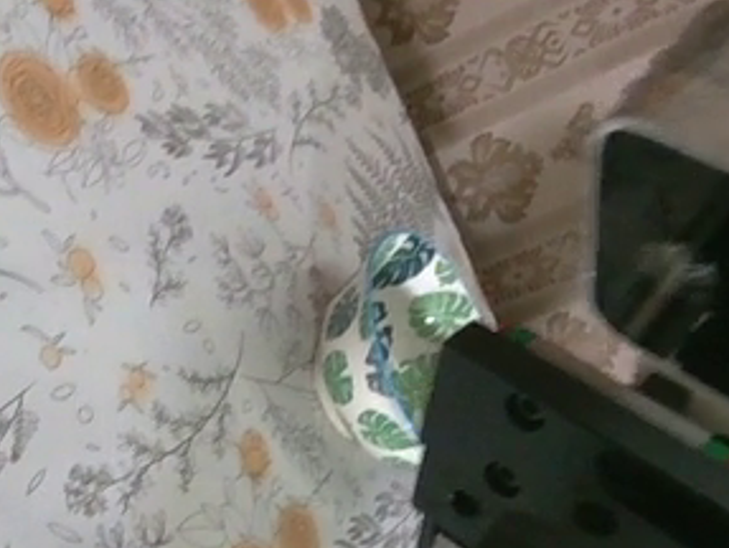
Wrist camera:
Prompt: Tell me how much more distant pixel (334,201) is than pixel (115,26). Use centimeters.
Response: About 11.5 centimeters.

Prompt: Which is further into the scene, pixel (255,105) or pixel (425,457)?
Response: Pixel (255,105).

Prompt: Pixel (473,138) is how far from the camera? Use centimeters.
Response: About 72.3 centimeters.

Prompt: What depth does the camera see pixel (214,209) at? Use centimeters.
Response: About 44.3 centimeters.

